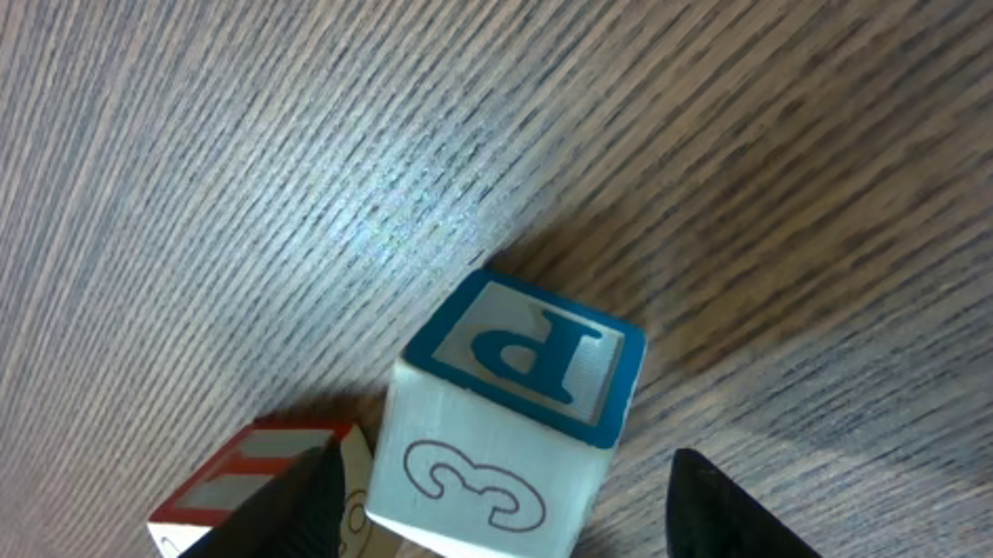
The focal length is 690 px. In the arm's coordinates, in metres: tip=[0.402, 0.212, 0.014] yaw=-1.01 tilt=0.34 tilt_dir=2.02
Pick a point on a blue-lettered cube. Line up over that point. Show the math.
Blue-lettered cube: at (514, 382)
Where the gripper would land: (503, 480)
Gap right in the image ≈ 0.002 m
Gap up in the image ≈ 0.016 m
Image right, in the arm's axes = (cos(yaw), sin(yaw)) = (cos(-1.01), sin(-1.01)) = (0.532, -0.847)
Image up, in the arm's axes = (-sin(yaw), cos(yaw)) = (0.847, 0.532)
Move = gap right × image right + gap up × image up = 0.002 × (0.532, -0.847) + 0.016 × (0.847, 0.532) = (0.015, 0.007) m
Goal = tip + move = (0.402, 0.212) + (0.015, 0.007) = (0.417, 0.219) m
Distance to move = √(0.015² + 0.007²) = 0.017 m
Lined up to begin with (within 0.02 m)? 0.017 < 0.02, so yes
